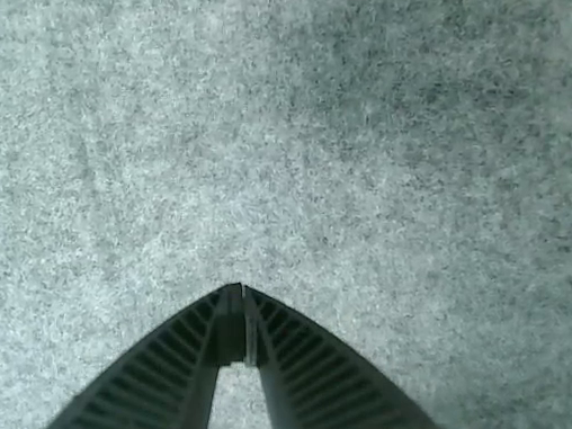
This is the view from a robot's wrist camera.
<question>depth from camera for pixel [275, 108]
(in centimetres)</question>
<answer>Roughly 18.9 cm.</answer>
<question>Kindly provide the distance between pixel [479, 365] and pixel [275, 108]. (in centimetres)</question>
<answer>Around 13.1 cm.</answer>
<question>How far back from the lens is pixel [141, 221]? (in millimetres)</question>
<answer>Estimated at 202 mm.</answer>
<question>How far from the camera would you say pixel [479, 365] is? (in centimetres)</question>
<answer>The depth is 20.9 cm.</answer>
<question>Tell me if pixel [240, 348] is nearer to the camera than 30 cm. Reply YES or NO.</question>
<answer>YES</answer>
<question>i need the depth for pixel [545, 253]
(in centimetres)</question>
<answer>It's 20.0 cm away.</answer>
